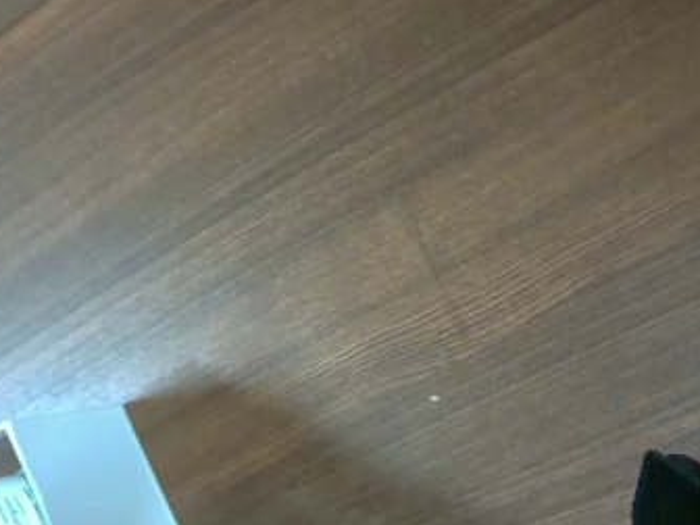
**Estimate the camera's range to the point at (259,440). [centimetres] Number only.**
41.7

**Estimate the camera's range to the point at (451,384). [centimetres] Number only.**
39.1

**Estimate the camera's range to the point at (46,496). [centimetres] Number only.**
34.7

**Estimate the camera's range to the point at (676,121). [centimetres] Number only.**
37.5

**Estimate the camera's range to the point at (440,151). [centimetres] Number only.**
40.9

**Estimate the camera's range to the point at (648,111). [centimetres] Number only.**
38.0

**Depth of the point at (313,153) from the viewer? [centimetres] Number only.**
43.1

